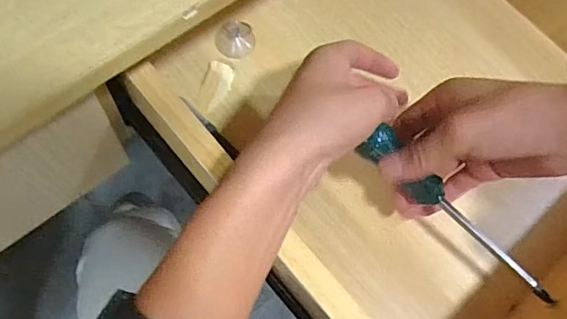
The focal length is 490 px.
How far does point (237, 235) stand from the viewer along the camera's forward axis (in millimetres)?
238

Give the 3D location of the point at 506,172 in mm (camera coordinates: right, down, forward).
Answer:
(148, 8, 323)

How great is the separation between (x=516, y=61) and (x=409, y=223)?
189mm

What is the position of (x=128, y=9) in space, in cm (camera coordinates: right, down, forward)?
(-8.4, -8.1, 26.4)

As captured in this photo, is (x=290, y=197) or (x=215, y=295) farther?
(x=290, y=197)

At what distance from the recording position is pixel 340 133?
273 mm

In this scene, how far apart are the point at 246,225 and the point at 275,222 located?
0.068 feet

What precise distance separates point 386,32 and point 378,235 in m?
0.19

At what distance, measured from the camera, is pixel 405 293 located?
1.197 feet

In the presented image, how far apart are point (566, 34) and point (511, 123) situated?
9.15 inches

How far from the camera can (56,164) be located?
1.095 feet

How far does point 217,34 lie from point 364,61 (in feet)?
0.47

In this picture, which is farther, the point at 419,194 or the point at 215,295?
the point at 419,194

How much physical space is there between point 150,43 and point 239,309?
147 millimetres

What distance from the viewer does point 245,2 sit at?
438 millimetres

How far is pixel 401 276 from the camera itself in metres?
0.37

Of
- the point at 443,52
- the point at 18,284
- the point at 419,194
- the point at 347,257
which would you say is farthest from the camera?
the point at 18,284

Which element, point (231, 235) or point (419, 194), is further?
point (419, 194)

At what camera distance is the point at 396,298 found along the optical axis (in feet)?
1.19

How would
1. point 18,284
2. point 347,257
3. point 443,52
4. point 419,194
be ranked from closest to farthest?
point 419,194 < point 347,257 < point 443,52 < point 18,284

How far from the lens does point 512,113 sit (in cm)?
27.4

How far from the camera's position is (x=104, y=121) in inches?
13.16

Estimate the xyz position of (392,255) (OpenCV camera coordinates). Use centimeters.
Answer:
(8.3, 7.4, 37.3)
